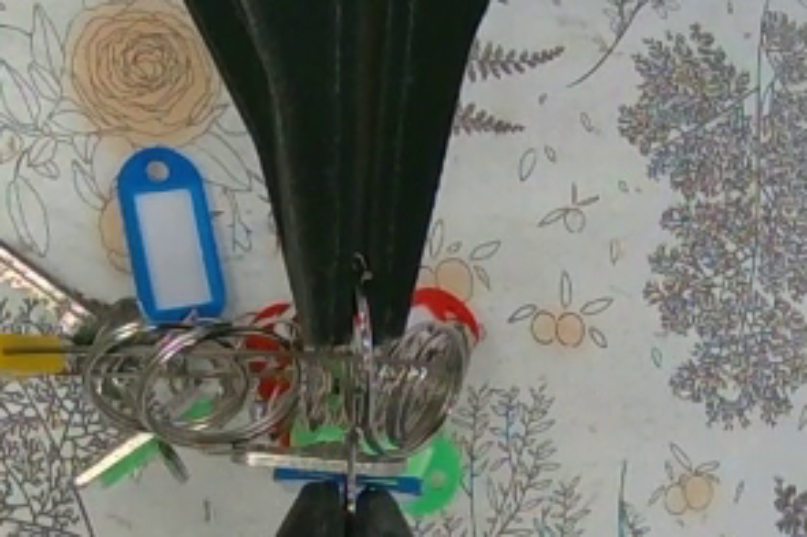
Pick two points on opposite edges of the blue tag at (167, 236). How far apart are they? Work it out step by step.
Physical size ≈ 2.1 cm
Edges: (128, 245), (211, 228)
Apparent size = √((211 − 128)² + (245 − 228)²) = 85 px
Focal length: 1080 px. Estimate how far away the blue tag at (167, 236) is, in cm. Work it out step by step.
Distance = focal length × physical size ÷ apparent size = 1080 × 2.1 ÷ 85 = 26.7 cm
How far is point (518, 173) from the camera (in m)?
0.30
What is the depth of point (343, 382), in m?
0.14
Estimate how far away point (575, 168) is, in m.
0.31
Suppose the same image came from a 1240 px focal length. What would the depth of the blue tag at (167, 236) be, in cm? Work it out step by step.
Distance = focal length × physical size ÷ apparent size = 1240 × 2.1 ÷ 85 = 30.6 cm
